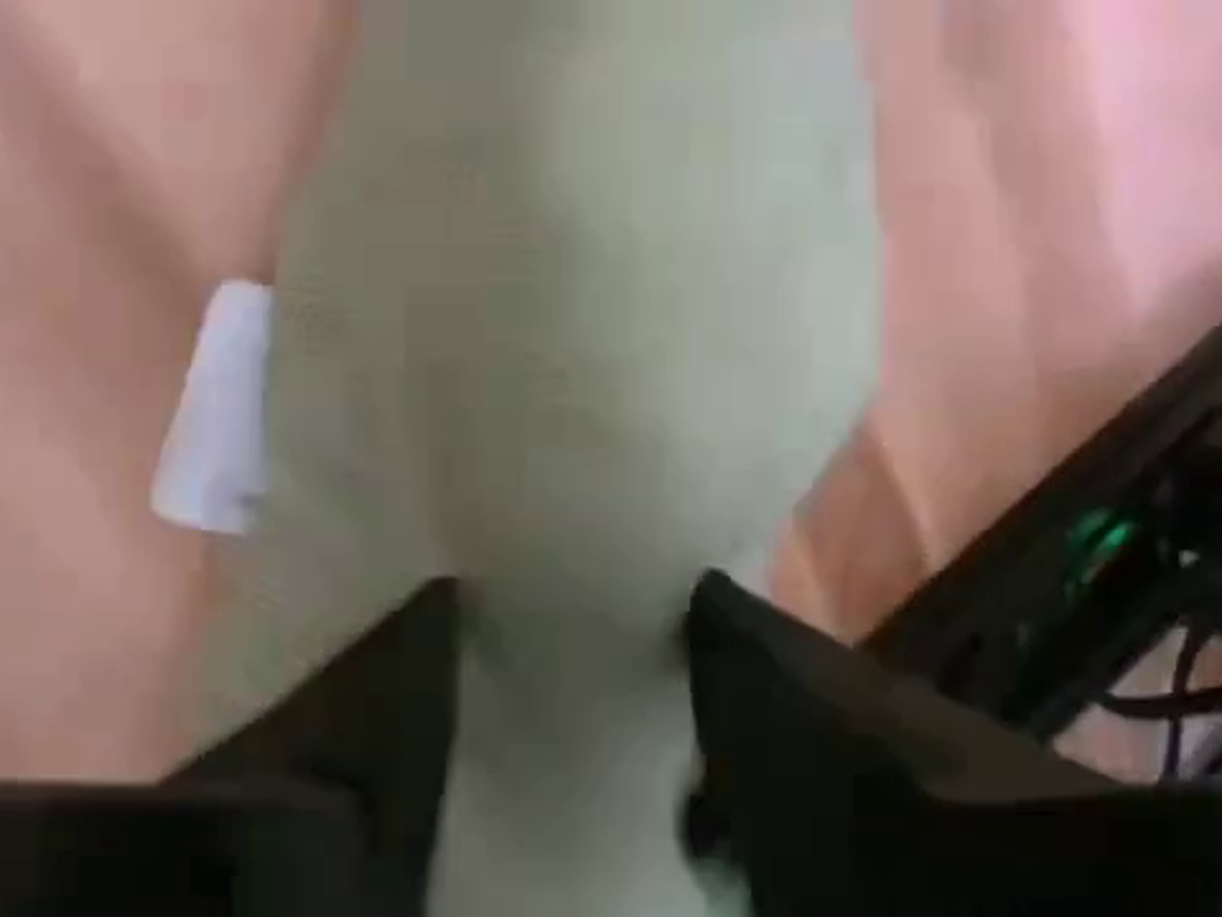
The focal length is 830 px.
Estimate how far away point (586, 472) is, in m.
0.123
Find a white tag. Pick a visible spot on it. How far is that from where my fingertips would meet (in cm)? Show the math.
Where the fingertips would meet: pixel (571, 605), depth ≈ 10.9 cm
White tag: pixel (212, 411), depth ≈ 15.6 cm
Forward = object depth − fingertip depth = 15.6 − 10.9 = 4.7 cm
Right of the fingertips ≈ -6.3 cm
Down from the fingertips ≈ -2.9 cm
Total distance = √(forward² + right² + down²) = √(4.7² + (-6.3)² + (-2.9)²) = 8.4 cm
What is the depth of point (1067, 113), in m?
0.222
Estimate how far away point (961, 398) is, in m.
0.241
